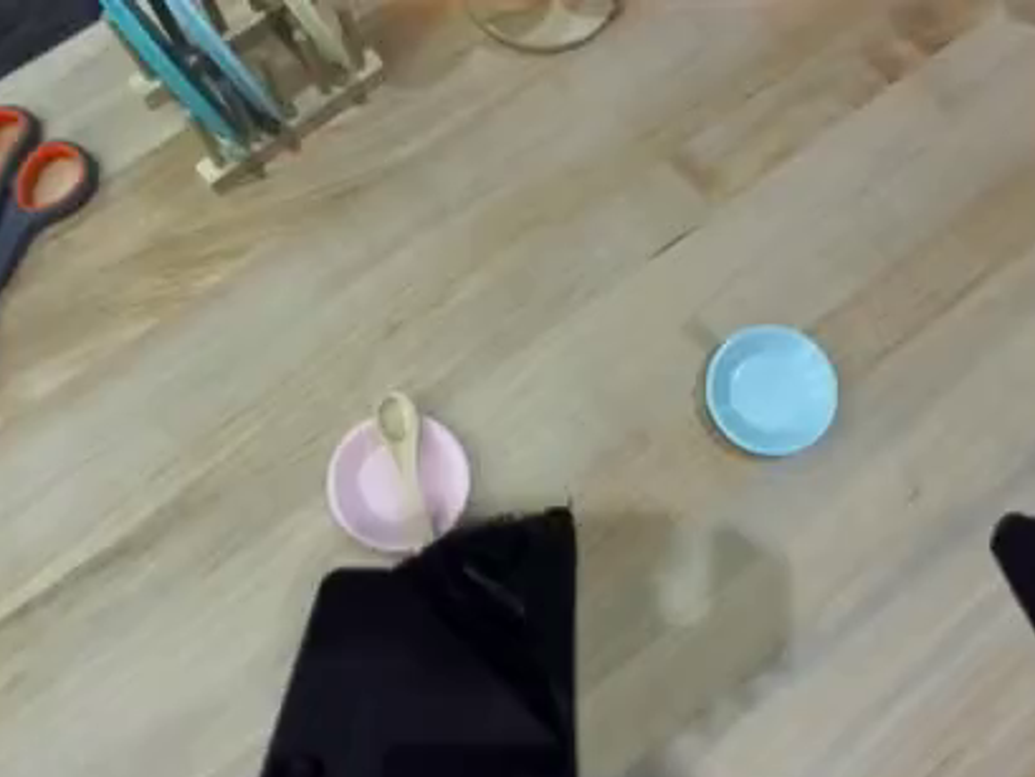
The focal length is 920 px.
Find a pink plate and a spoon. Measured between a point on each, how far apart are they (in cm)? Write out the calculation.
Pink plate: at (363, 477), depth ~ 52.6 cm
Spoon: at (396, 413), depth ~ 52.7 cm
Difference in the image plane ~ 4.1 cm
Depth difference = 52.7 - 52.6 = 0.1 cm
Total distance = sqrt(difference in the image plane**2 + depth difference**2) = sqrt(4.1**2 + 0.1**2) = 4.1 cm
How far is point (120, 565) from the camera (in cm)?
51.3
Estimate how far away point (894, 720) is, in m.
0.534
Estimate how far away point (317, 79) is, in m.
0.549
